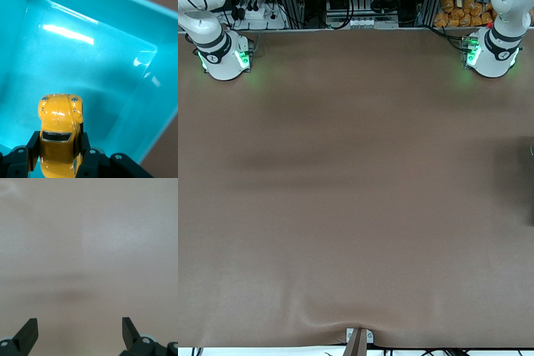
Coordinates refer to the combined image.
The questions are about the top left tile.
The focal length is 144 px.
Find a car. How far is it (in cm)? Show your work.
Pixel: (59, 122)
Endpoints: (39, 135), (82, 135)
Span in pixels = 82 − 39 = 43 px
Actual span ≈ 4.4 cm
Distance from the camera = focal length × actual span / span in pixels = 144 × 4.4 / 43 = 14.7 cm
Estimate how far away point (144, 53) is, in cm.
23.0
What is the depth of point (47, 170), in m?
0.144
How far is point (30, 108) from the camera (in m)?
0.284
